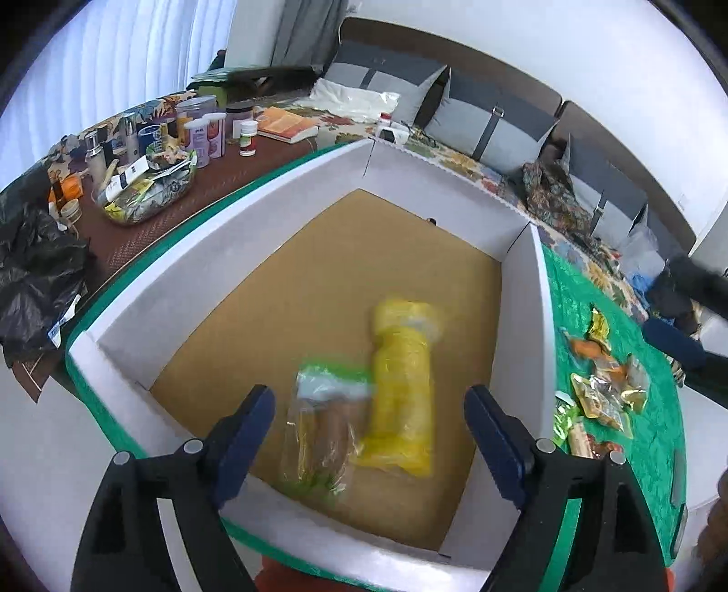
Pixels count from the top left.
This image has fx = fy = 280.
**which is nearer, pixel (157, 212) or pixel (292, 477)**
Pixel (292, 477) is nearer.

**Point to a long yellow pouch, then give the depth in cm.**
(404, 387), 22.5 cm

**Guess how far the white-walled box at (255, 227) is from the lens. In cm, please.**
24.8 cm.

